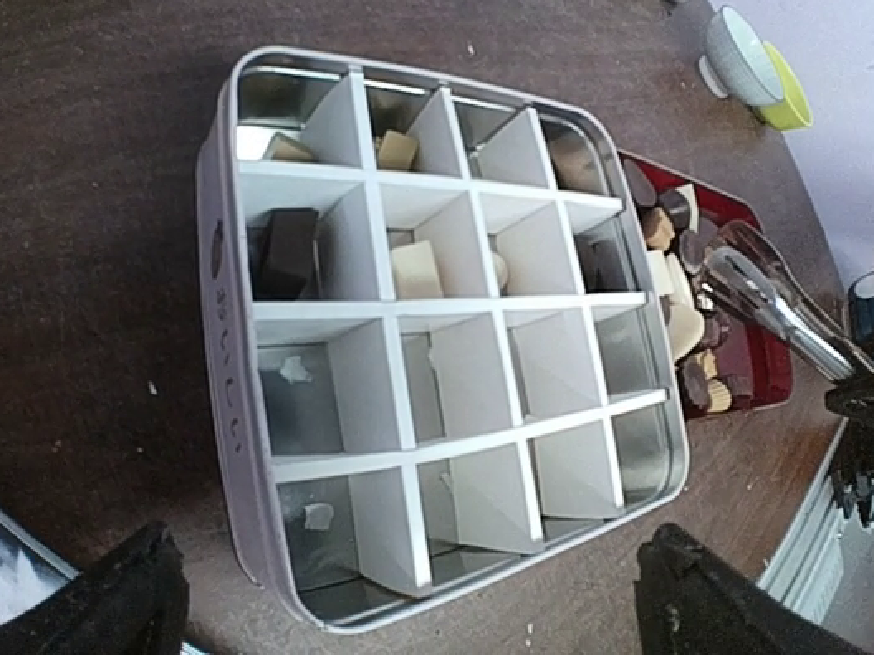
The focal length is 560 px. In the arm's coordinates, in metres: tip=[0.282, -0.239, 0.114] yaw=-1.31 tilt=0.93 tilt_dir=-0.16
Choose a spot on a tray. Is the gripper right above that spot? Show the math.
Tray: at (467, 397)
Spot straight below the gripper: (266, 524)
Gap right in the picture ~ 0.067 m
Gap up in the picture ~ 0.049 m
Picture right, in the arm's axes = (cos(yaw), sin(yaw)) = (cos(-1.31), sin(-1.31)) = (0.258, -0.966)
Picture up, in the arm's axes = (-sin(yaw), cos(yaw)) = (0.966, 0.258)
Move = gap right * picture right + gap up * picture up = 0.067 * (0.258, -0.966) + 0.049 * (0.966, 0.258) = (0.065, -0.052) m
Goal = tip + move = (0.282, -0.239) + (0.065, -0.052) = (0.347, -0.291) m
Distance to move = sqrt(0.065**2 + (-0.052)**2) = 0.083 m
Lined up (within 0.02 m)? 0.083 >= 0.02, so no
